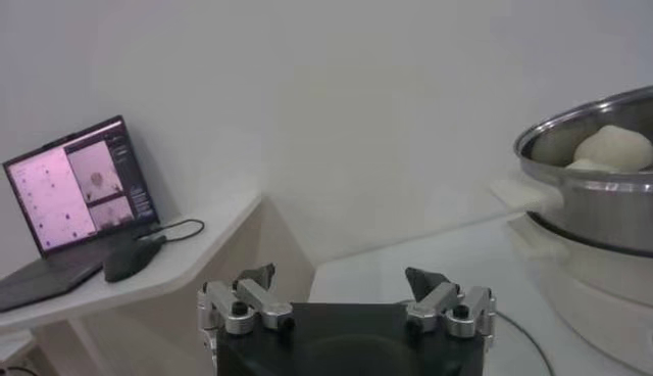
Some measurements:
Estimate the distance that separates the spot at 523,30 and the laptop at 78,200.
=> about 100.2 cm
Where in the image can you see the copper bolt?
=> not in view
What depth does the camera see the side desk at 152,268 at?
=> about 49.8 cm
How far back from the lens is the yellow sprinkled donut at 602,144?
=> not in the image
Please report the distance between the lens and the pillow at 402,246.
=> pillow not visible
